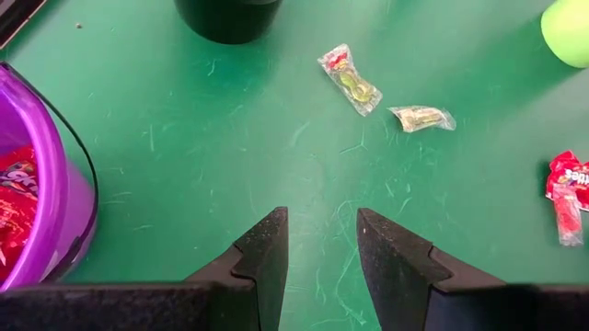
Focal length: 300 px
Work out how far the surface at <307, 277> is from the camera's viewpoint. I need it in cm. About 28.2 cm
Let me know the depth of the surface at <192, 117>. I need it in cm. About 28.9 cm
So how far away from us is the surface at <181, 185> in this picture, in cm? About 27.3 cm
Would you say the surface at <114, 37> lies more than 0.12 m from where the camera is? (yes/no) Yes
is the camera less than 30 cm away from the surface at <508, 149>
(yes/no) No
